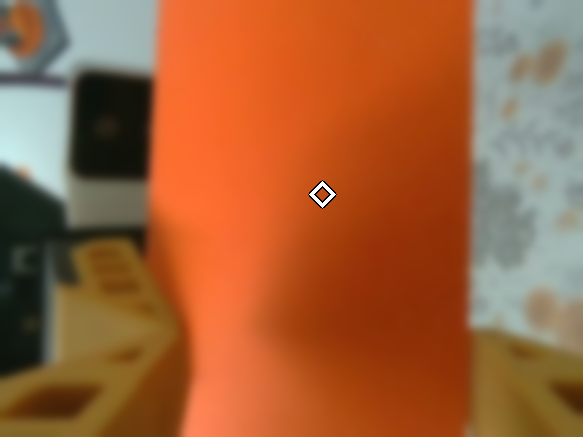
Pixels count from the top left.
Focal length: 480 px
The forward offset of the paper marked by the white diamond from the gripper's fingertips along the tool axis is 0.8 centimetres.
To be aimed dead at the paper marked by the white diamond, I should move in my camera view up.
